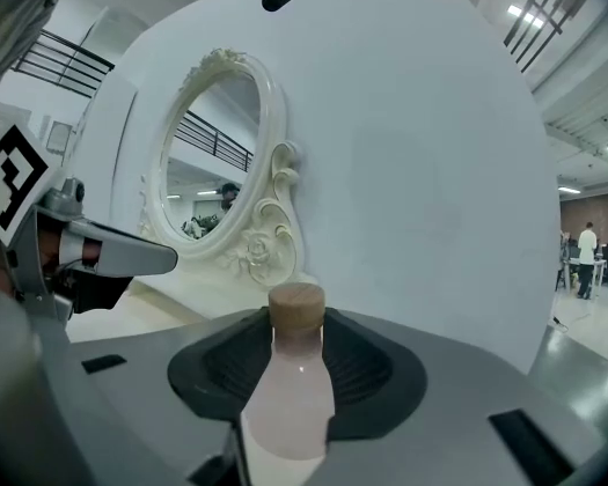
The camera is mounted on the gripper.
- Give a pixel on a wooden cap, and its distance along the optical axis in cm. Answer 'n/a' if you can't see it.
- [298, 307], 9.0 cm
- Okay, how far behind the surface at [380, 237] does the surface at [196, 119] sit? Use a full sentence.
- The distance from the camera to the surface at [196, 119] minus the distance to the surface at [380, 237] comes out to 14.1 cm.
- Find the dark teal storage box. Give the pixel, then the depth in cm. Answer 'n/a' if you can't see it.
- n/a
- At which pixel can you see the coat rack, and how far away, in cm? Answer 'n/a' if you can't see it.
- n/a
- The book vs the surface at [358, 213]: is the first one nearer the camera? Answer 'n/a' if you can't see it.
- n/a
